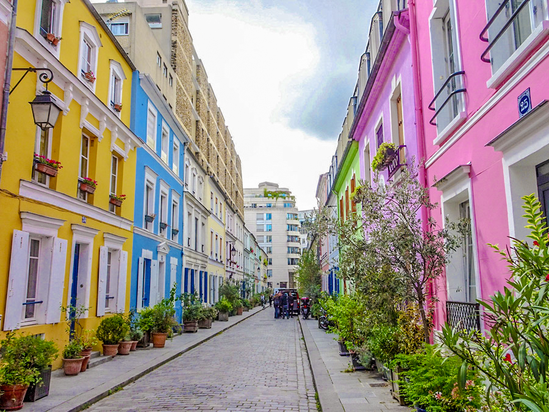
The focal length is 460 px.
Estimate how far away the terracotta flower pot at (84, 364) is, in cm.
982.8
